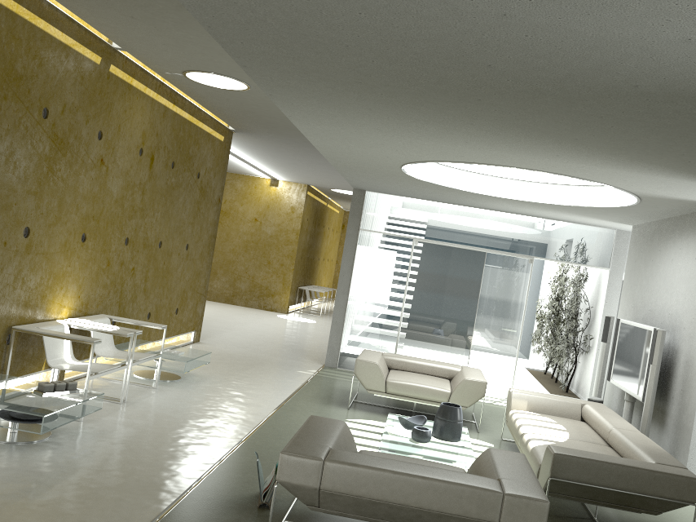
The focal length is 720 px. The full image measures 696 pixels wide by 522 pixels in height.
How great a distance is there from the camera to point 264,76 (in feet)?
14.8

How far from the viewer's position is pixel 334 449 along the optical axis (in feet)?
14.0

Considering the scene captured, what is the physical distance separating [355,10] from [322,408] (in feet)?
18.3

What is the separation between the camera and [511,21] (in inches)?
112

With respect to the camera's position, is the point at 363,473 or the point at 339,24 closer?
the point at 339,24

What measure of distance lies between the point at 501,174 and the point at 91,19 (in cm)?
489

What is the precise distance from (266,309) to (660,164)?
13.9 metres

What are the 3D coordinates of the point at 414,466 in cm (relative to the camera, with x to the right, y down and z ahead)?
(37, 115, 403)

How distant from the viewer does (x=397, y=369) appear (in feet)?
28.7

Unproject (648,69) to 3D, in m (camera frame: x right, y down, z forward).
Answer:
(1.31, -0.84, 3.13)

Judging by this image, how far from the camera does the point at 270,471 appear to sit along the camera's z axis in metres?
5.43

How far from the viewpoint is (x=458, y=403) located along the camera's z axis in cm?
790

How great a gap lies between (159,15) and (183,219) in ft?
14.2

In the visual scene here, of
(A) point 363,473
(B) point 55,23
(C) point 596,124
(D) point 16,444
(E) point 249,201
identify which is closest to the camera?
(A) point 363,473

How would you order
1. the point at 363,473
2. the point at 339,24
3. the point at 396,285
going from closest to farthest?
1. the point at 339,24
2. the point at 363,473
3. the point at 396,285

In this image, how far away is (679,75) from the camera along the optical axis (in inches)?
124

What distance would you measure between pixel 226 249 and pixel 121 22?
40.9 feet

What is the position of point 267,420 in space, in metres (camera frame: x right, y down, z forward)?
(-0.77, 1.53, 6.98)

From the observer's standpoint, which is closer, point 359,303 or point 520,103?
point 520,103

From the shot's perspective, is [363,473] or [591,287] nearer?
[363,473]

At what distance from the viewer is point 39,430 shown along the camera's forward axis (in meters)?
4.97

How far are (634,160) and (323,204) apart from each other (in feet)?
53.6

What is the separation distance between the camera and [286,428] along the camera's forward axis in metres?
6.77
